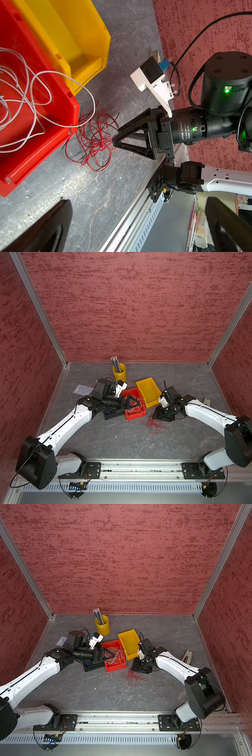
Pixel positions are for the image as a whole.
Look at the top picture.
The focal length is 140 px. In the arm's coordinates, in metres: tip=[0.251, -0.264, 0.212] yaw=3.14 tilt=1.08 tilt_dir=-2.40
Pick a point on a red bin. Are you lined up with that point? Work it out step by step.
Red bin: at (43, 153)
Where the gripper would land if lowered straight down: (30, 175)
Error right in the image ~ 0.001 m
Error up in the image ~ 0.032 m
Image right, in the arm's axes = (cos(yaw), sin(yaw)) = (cos(3.14), sin(3.14)) = (-1.000, 0.002)
Image up, in the arm's axes = (-sin(yaw), cos(yaw)) = (-0.002, -1.000)
Move = error right * image right + error up * image up = 0.001 * (-1.000, 0.002) + 0.032 * (-0.002, -1.000) = (-0.001, -0.032) m
Target = tip + move = (0.251, -0.264) + (-0.001, -0.032) = (0.250, -0.296) m
Distance to move = sqrt((-0.001)**2 + (-0.032)**2) = 0.032 m
Lined up (within 0.02 m)? 0.032 >= 0.02, so no
